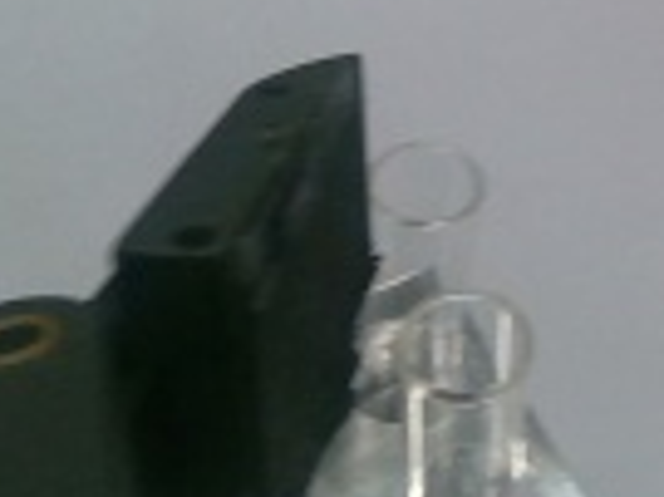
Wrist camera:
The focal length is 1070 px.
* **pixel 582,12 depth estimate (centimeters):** 33
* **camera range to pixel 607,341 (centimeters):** 25
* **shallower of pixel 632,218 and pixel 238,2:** pixel 632,218
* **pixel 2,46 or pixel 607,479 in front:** pixel 607,479
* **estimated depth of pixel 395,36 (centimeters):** 32
